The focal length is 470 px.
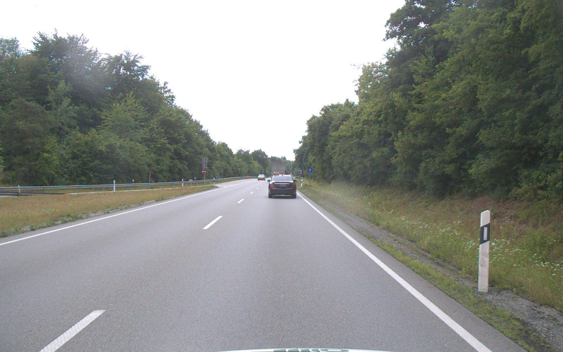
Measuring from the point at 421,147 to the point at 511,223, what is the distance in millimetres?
9450

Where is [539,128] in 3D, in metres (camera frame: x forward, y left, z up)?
(13.15, -7.04, 1.18)

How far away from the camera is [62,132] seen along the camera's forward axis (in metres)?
63.8

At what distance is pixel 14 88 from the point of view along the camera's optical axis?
6363cm

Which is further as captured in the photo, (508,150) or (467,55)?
(467,55)

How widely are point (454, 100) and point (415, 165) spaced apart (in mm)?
6166

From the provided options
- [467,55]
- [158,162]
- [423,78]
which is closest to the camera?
[467,55]

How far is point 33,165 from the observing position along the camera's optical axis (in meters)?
48.7

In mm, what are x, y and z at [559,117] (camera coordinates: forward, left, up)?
(12184, -7048, 1362)

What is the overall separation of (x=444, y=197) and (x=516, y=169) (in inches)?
222

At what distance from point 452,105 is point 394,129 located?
6.08 meters

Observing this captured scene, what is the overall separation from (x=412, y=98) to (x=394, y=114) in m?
5.96

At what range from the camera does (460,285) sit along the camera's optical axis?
262 inches

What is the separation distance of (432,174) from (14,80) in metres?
62.2

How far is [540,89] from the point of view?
1386cm

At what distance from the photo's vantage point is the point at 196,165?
79828 millimetres

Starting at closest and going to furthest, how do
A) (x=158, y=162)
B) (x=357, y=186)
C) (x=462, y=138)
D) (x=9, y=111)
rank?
(x=462, y=138)
(x=357, y=186)
(x=9, y=111)
(x=158, y=162)

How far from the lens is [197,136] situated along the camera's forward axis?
78.4 meters

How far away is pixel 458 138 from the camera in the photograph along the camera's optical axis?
724 inches

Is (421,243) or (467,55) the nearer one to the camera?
(421,243)

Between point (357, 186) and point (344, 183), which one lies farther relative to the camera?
point (344, 183)

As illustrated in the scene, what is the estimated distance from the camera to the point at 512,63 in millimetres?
14164

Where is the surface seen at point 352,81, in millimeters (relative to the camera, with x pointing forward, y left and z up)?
(27988, -3929, 5141)
